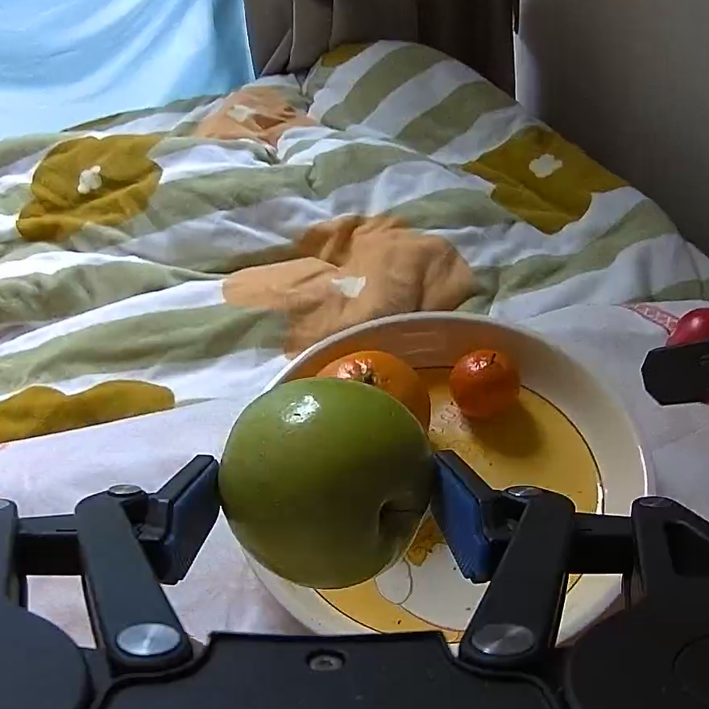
When the bowl and the green apple are compared by camera distance, the farther is the bowl.
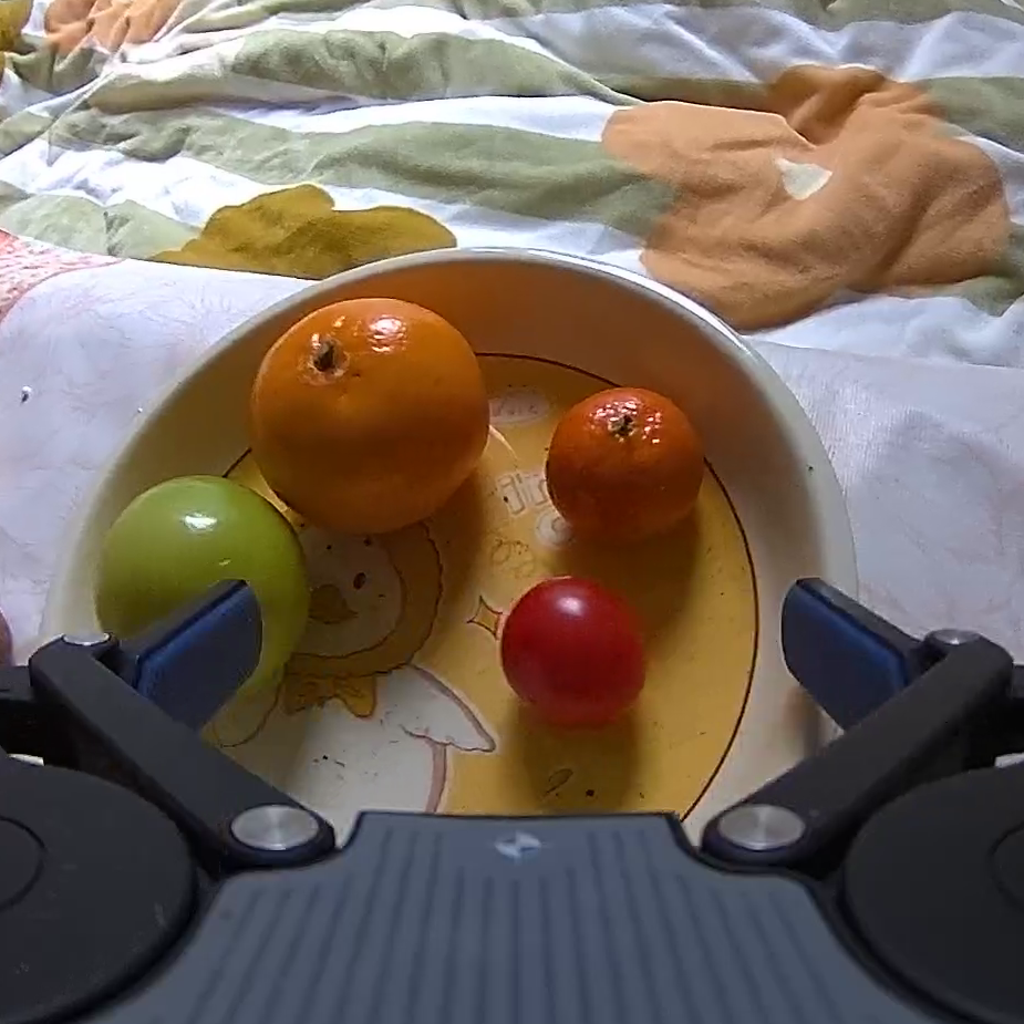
When the red fruit and the striped flowered quilt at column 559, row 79 are compared by camera distance, the farther is the striped flowered quilt.
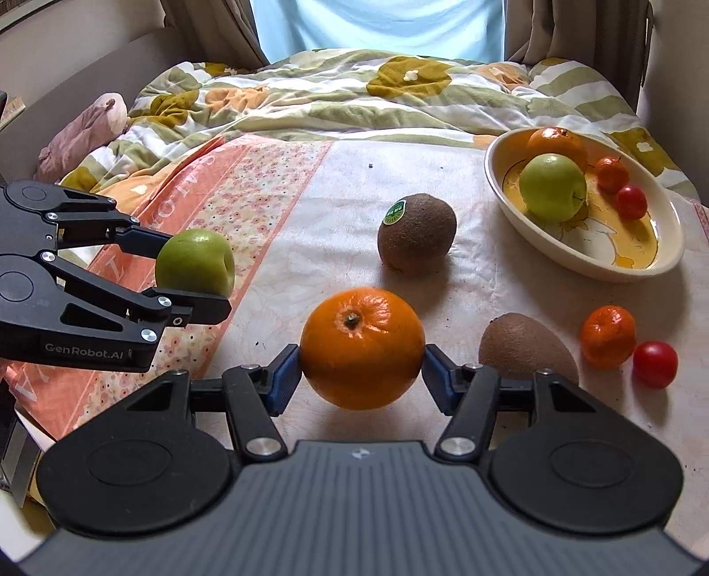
When the mandarin and the large orange are compared by camera distance, the farther is the mandarin.
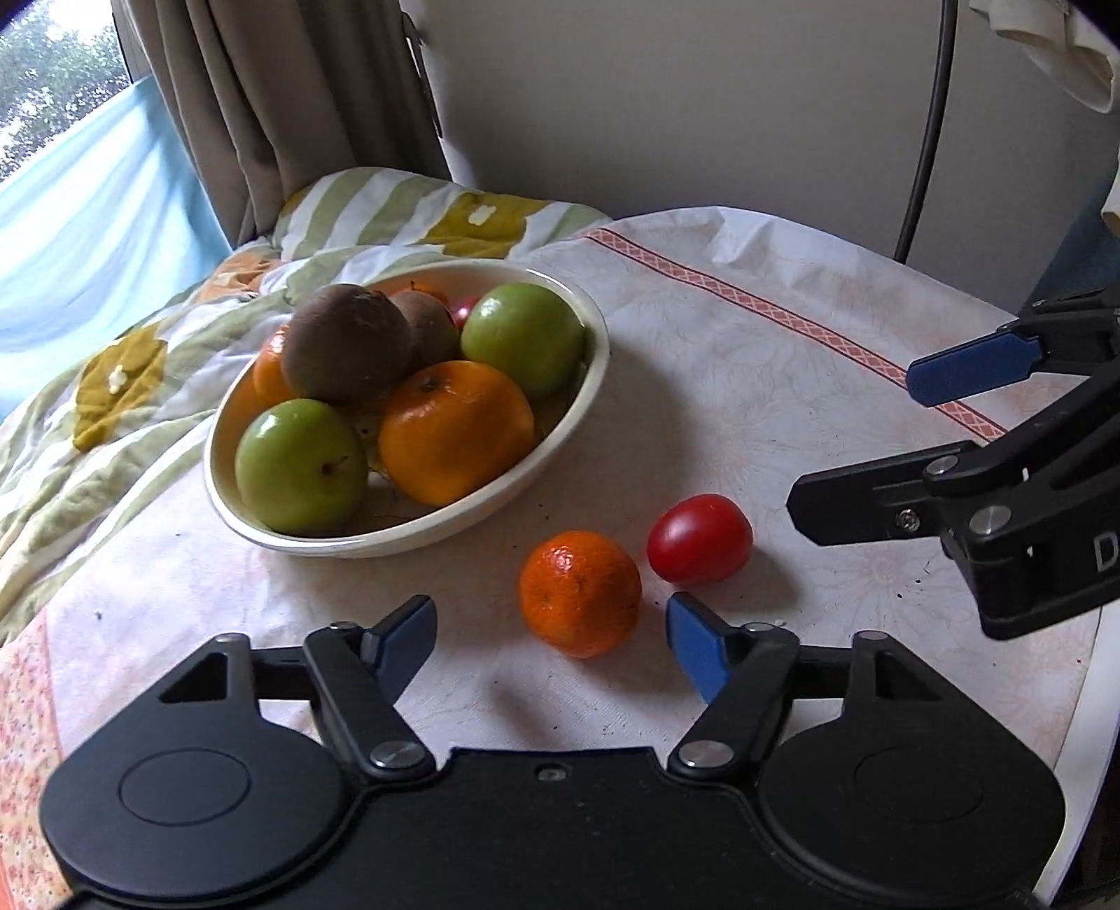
When the small mandarin and the cream bowl are compared by camera distance, the farther is the cream bowl.
